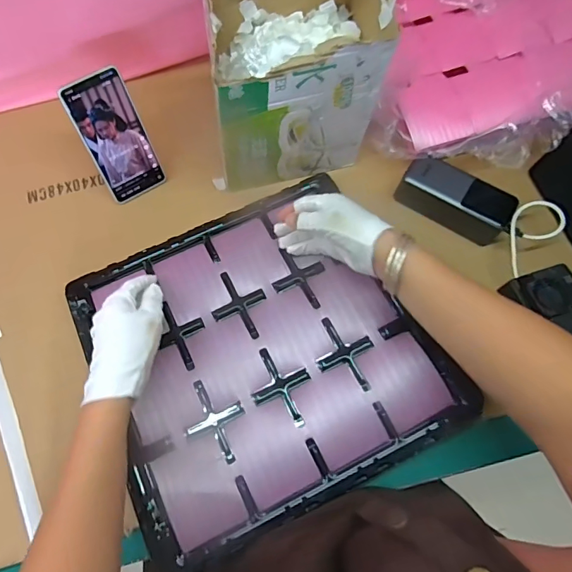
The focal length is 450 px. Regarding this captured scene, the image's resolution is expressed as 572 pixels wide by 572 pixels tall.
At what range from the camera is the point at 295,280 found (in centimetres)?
56.2

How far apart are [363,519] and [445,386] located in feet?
0.663

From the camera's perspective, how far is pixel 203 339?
0.530 meters

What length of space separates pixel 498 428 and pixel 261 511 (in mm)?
260

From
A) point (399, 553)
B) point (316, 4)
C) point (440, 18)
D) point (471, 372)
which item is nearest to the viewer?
point (399, 553)

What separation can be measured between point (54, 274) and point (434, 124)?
52.4 cm

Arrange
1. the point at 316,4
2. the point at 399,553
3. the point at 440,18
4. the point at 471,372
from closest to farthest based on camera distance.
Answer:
the point at 399,553, the point at 471,372, the point at 316,4, the point at 440,18

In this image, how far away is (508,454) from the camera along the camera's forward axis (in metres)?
0.511

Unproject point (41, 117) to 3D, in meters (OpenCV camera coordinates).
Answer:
(-0.394, -0.271, 0.651)

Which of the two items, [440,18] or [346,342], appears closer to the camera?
[346,342]

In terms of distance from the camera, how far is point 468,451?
1.677ft

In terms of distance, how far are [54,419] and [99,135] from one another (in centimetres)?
34.6

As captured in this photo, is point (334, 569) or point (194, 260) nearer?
point (334, 569)

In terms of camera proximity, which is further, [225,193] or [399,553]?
[225,193]

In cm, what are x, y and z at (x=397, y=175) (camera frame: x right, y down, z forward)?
(14.6, -15.2, 61.6)

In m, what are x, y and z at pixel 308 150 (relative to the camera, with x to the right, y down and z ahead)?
(0.027, -0.176, 0.571)

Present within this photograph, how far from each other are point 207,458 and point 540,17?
29.08 inches

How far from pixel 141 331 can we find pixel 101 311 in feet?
0.222

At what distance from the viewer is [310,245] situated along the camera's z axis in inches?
22.41

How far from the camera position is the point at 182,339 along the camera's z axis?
525 millimetres

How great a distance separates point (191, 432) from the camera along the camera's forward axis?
0.491 m

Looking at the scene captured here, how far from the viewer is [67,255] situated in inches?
21.82

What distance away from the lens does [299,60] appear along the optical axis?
42.5cm
